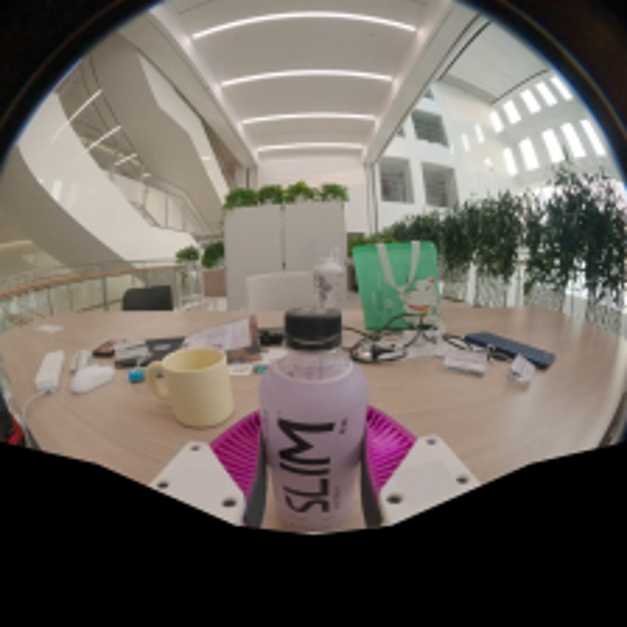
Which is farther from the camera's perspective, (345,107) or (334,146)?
(334,146)

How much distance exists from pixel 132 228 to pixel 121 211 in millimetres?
445

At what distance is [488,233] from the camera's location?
236.7 centimetres

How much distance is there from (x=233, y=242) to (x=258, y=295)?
2.169 metres

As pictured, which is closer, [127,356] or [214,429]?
[214,429]

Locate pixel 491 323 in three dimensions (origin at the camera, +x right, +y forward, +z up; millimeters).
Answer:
(664, 744, -42)

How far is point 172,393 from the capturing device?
25.3cm

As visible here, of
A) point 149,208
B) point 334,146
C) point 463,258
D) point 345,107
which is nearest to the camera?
point 463,258

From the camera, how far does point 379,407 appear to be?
31.6cm

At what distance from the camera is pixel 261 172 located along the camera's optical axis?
7069 mm

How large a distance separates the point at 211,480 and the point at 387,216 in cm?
739.4

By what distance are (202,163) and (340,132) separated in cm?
417.5

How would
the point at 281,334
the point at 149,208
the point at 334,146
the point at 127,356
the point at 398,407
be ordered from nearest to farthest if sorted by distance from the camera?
the point at 398,407
the point at 127,356
the point at 281,334
the point at 149,208
the point at 334,146

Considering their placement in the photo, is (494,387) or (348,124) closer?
(494,387)

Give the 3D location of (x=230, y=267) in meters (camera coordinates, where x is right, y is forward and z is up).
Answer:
(-1.114, 3.075, 0.594)

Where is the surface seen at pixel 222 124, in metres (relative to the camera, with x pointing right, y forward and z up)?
(-2.454, 4.646, 4.975)

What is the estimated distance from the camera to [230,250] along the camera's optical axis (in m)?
3.039

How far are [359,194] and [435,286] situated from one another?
290.70 inches

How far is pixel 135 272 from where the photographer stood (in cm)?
362.1

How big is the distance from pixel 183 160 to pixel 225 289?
156.04 inches

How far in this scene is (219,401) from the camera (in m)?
0.278

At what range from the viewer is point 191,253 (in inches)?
122.02

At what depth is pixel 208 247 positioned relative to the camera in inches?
127.65
